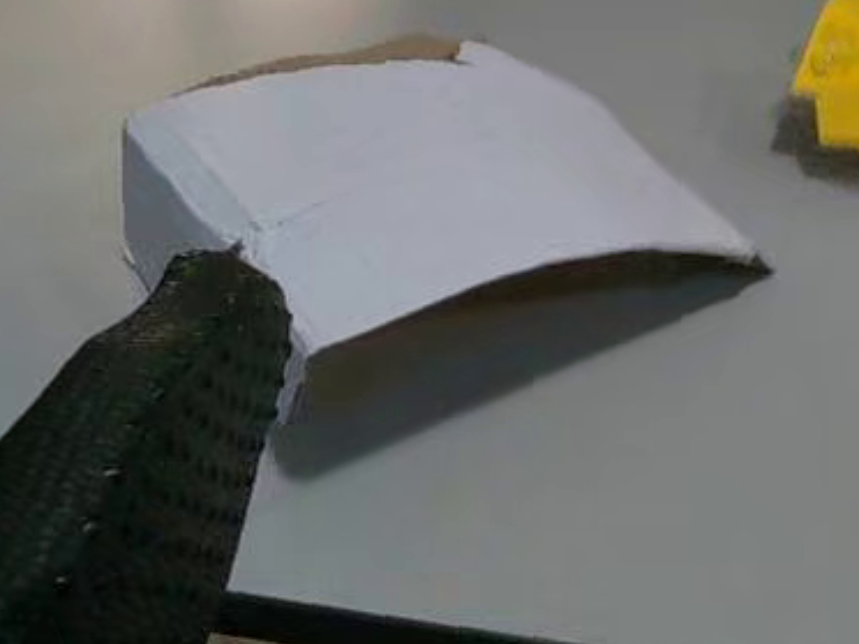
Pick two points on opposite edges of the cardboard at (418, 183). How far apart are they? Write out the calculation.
Actual span ≈ 16.4 cm
Edges: (125, 241), (633, 142)
Span in the image = sqrt((633 - 125)^2 + (241 - 142)^2) = 518 px
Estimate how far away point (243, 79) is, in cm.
30.6
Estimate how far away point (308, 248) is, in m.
0.224
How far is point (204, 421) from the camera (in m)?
0.076
